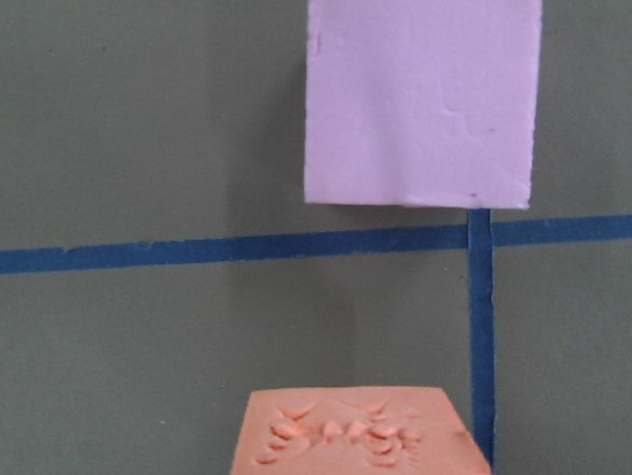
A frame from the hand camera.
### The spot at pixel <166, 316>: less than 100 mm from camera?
No

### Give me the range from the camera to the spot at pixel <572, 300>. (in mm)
199 mm

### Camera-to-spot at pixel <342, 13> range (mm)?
132 mm

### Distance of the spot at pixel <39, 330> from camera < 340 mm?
Yes

